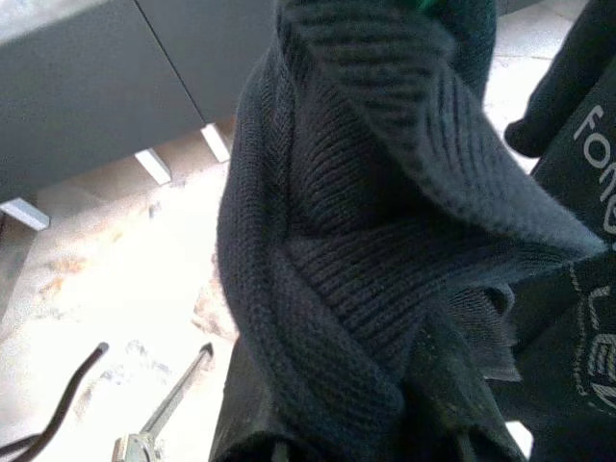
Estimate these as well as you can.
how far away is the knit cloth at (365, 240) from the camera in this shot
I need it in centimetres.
5.9 cm
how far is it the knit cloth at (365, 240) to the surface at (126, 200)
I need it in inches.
44.3 in
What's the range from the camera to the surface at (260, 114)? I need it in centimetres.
7.1 cm
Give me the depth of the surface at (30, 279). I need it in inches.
39.0 in
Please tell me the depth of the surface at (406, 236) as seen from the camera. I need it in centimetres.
6.1 cm
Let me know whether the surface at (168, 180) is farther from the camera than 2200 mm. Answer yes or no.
no
